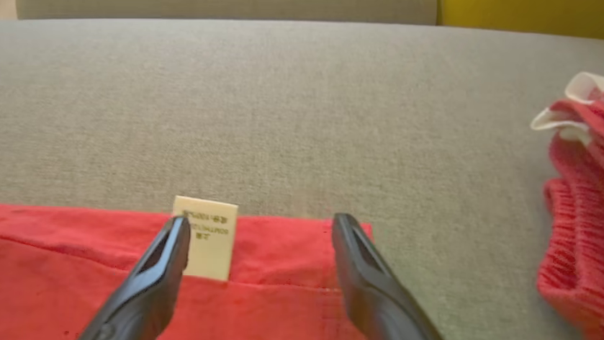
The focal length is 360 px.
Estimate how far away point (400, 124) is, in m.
0.221
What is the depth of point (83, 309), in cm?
14.1
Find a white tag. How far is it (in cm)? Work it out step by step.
Location: (206, 233)
Edges: (195, 276), (206, 200)
Apparent size = √((206 - 195)² + (276 - 200)²) = 77 px
Real size ≈ 3.3 cm
Distance from the camera = focal length × real size / apparent size = 360 × 3.3 / 77 = 15.4 cm
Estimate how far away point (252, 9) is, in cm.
45.7
